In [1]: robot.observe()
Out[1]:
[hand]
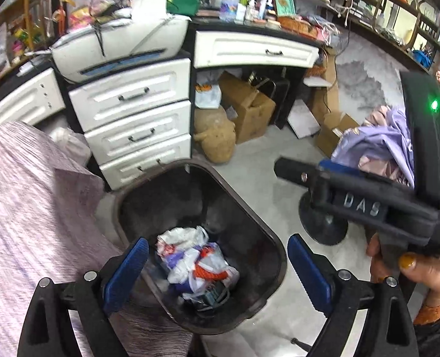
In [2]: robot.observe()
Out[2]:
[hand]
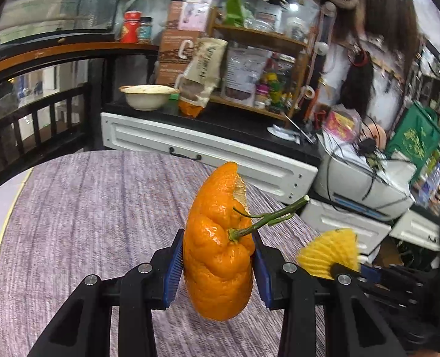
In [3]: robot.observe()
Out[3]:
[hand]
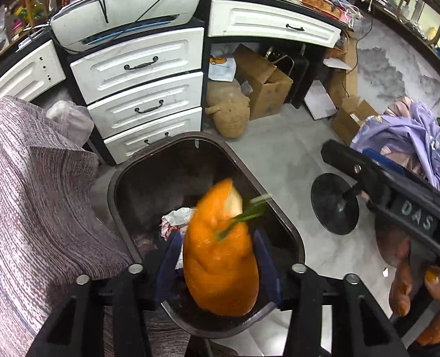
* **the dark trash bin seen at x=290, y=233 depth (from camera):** 25.2 centimetres.
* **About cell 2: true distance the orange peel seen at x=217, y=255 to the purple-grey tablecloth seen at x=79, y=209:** 26.6 centimetres.
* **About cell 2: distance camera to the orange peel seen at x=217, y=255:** 8.8 centimetres.
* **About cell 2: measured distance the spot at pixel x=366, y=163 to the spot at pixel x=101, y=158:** 69.7 centimetres.
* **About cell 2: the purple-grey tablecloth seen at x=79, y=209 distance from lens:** 23.5 centimetres.
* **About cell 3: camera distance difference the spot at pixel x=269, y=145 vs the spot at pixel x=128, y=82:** 52.0 centimetres.
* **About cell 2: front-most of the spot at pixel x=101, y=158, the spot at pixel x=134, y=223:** The spot at pixel x=134, y=223.
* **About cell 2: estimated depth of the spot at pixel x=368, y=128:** 65.8 centimetres.
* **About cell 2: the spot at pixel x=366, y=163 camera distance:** 42.9 centimetres.
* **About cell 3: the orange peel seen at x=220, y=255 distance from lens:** 9.1 centimetres.
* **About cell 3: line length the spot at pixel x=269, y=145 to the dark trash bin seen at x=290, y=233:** 84.5 centimetres.
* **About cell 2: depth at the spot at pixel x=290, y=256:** 24.5 centimetres.
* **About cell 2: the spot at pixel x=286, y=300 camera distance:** 6.1 centimetres.
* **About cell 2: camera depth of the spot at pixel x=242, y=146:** 52.6 centimetres.
